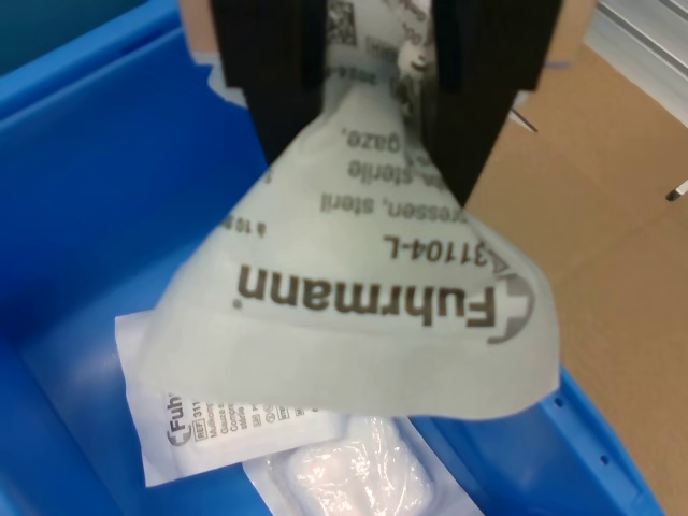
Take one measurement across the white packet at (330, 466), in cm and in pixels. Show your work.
Actual size ≈ 8.2 cm
Opposite edges: (244, 466), (443, 466)
Size in the image = 443 - 244 = 199 px
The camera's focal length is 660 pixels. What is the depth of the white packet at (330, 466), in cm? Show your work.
Distance = focal length * actual size / size in the image = 660 * 8.2 / 199 = 27.2 cm
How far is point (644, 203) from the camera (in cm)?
36.9
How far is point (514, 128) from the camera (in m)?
0.394
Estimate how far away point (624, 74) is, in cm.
41.4
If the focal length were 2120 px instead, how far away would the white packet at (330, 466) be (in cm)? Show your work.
Distance = focal length * actual size / size in the image = 2120 * 8.2 / 199 = 87.4 cm
